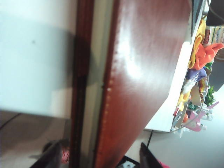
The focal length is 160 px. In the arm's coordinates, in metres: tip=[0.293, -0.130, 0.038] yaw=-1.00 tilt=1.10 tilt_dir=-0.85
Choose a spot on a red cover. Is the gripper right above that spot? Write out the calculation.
Red cover: pixel (140, 76)
Where the gripper would land: (99, 148)
Offset right in the picture ≈ 0.030 m
Offset up in the picture ≈ 0.038 m
Picture right, in the arm's axes = (cos(yaw), sin(yaw)) = (cos(-1.00), sin(-1.00)) = (0.540, -0.841)
Picture up, in the arm's axes = (-sin(yaw), cos(yaw)) = (0.841, 0.540)
Move = offset right · picture right + offset up · picture up = 0.030 · (0.540, -0.841) + 0.038 · (0.841, 0.540) = (0.048, -0.005) m
Goal = tip + move = (0.293, -0.130) + (0.048, -0.005) = (0.341, -0.135) m
Distance to move = √(0.048² + (-0.005)²) = 0.048 m
Lined up (within 0.02 m)? 0.048 ≥ 0.02, so no
